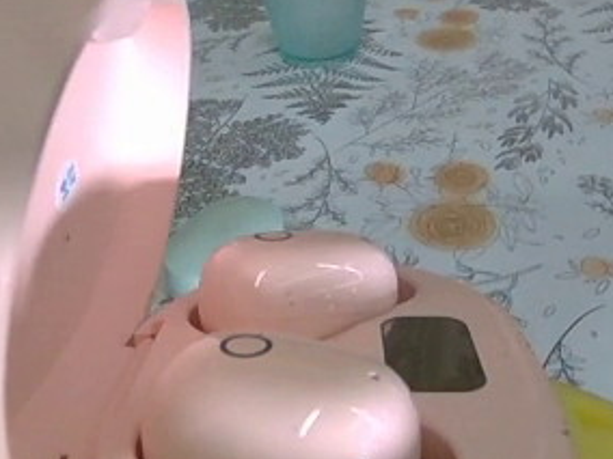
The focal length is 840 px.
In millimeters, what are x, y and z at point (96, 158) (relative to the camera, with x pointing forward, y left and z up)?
(83, 21, 7)

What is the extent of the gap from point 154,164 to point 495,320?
0.133 feet

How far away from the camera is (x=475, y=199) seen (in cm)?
40.5

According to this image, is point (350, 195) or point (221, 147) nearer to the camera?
point (350, 195)

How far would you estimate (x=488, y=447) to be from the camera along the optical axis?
0.207 feet

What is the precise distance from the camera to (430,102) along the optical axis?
489 mm

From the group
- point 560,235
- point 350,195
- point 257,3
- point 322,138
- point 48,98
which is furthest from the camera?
point 257,3

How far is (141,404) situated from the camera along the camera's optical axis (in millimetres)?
68

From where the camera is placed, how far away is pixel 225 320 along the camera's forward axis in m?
0.083

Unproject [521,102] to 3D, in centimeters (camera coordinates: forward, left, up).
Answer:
(48.1, -12.4, 7.4)

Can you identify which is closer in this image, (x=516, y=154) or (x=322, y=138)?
(x=516, y=154)

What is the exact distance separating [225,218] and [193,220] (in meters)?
0.014

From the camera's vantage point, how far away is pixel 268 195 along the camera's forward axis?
420 millimetres

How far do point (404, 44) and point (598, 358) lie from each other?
0.305 metres

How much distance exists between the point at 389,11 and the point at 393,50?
0.234 ft

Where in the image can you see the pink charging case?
(26,255)

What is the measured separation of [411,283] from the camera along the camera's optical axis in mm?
91

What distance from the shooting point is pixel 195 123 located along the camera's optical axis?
1.599 ft
